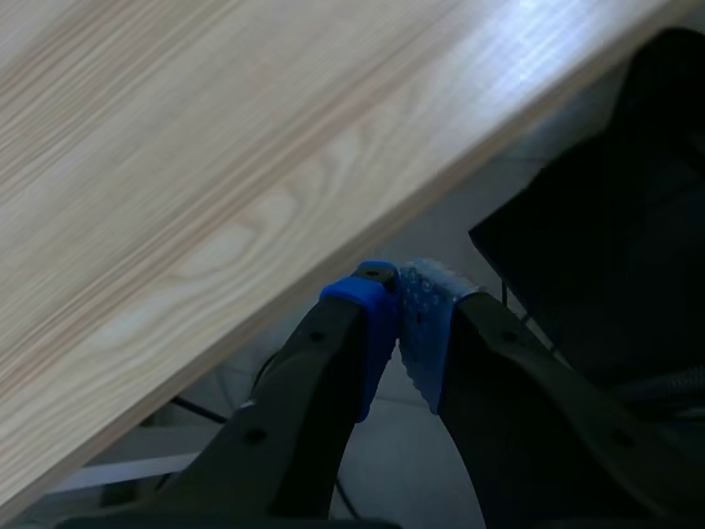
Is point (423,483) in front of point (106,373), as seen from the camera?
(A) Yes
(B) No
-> B
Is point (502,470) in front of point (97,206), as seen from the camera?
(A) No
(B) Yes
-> B
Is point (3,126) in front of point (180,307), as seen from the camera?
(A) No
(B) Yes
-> A
